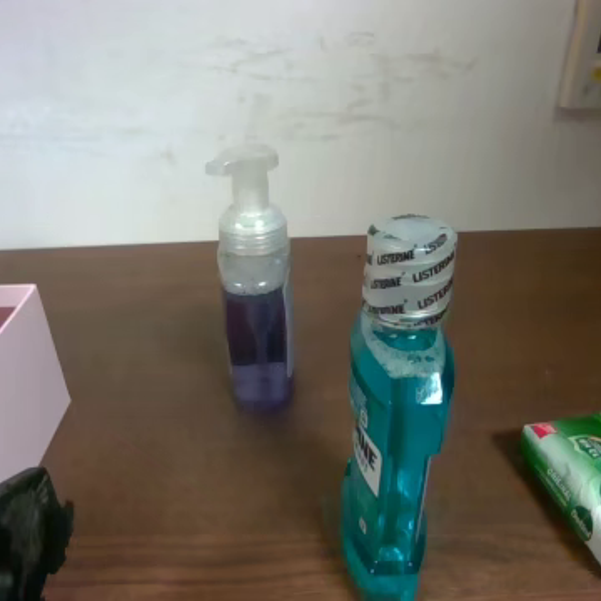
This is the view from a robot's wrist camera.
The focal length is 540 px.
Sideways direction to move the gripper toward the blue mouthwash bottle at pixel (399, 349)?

Right

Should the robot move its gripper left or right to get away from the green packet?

Left

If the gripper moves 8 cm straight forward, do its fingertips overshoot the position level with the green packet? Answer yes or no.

No

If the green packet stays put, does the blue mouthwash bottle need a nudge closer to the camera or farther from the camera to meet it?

Farther

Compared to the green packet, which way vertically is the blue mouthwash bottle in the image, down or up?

Up

